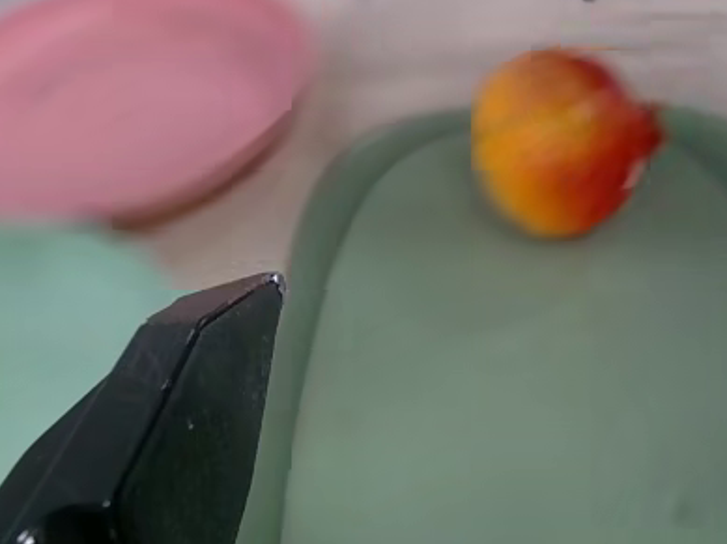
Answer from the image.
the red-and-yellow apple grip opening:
7 centimeters
